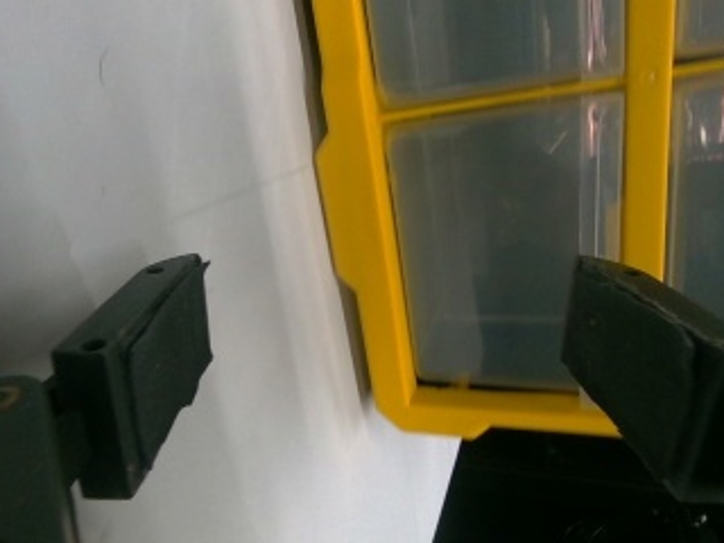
What depth would a depth sensor at the camera report for point 501,55?
Answer: It's about 16.6 cm away.
Is point 412,338 nearer than 9 cm to the camera or not?
Answer: no
Depth of point 415,460 from the viewer?
Answer: 30.8 cm from the camera.
Estimate the distance between the camera and point 602,363.
Answer: It's roughly 9.1 cm from the lens.
Nearer to camera: point 139,440, or point 440,358?
Answer: Point 139,440, I think.
Given 13 cm, is point 365,394 nearer the camera than that?
Answer: no
